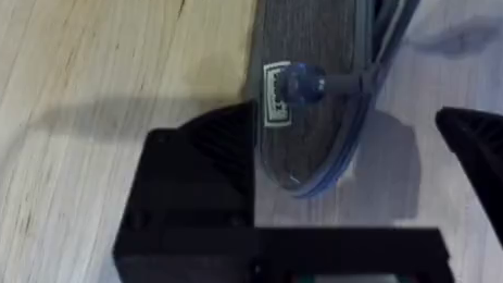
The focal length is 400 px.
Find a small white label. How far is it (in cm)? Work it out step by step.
Location: (278, 114)
Endpoints: (276, 63), (278, 126)
Size in pixels = sqrt((278 - 276)**2 + (126 - 63)**2) = 63 px
Actual size ~ 3.4 cm
Distance = focal length * actual size / size in pixels = 400 * 3.4 / 63 = 21.6 cm
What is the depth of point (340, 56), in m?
0.203
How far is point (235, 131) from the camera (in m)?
0.163
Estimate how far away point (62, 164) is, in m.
0.247
